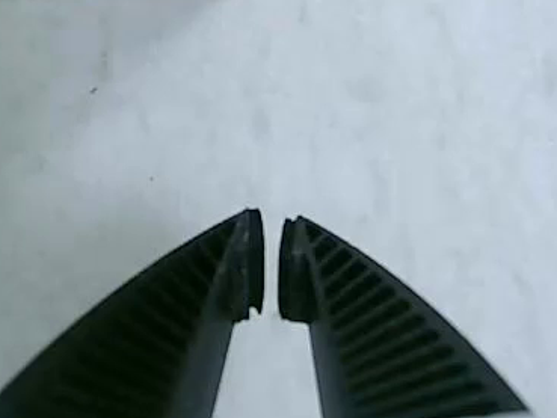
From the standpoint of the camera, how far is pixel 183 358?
0.325 feet

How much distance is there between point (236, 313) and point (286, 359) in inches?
2.12

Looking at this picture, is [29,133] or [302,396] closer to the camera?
[302,396]

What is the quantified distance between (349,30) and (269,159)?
0.048 metres

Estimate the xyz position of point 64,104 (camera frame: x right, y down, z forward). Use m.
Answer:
(-0.064, -0.031, 0.205)

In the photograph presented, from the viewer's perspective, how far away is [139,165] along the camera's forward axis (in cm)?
19.8

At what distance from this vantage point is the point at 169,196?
195mm

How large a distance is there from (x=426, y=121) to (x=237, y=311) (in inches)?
3.67

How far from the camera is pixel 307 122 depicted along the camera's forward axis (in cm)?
19.8

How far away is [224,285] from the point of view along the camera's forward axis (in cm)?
12.0

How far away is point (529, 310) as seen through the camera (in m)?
0.180

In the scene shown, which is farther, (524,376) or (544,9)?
(544,9)

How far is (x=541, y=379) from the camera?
17.5cm

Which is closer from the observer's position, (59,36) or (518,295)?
(518,295)

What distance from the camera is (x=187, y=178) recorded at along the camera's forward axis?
0.196 meters

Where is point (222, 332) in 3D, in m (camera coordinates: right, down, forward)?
(-0.010, 0.022, 0.122)

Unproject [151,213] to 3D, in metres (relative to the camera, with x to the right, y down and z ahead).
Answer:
(-0.036, 0.001, 0.194)

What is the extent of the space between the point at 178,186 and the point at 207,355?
3.62 inches

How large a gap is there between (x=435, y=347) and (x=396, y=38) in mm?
127

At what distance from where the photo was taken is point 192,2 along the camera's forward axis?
0.694 feet

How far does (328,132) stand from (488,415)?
0.396 feet
